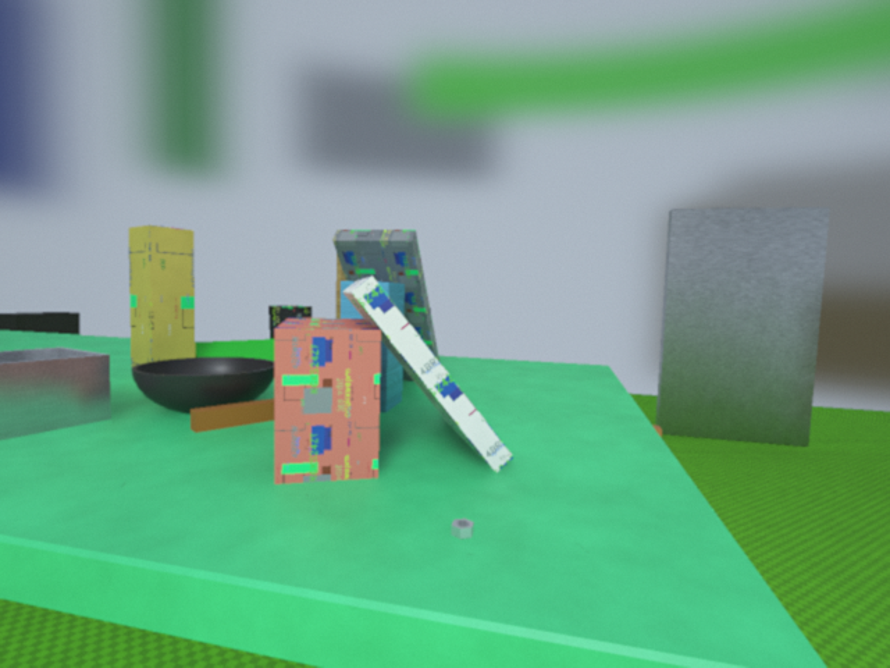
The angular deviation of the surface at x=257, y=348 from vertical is 67 deg.
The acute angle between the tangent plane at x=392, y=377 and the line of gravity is 0 deg.
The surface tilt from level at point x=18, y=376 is 90 deg.
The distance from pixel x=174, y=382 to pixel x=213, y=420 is 4.8 cm.
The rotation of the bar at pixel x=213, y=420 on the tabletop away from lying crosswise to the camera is 43 deg.
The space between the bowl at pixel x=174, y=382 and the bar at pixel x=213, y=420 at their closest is 1.3 cm.
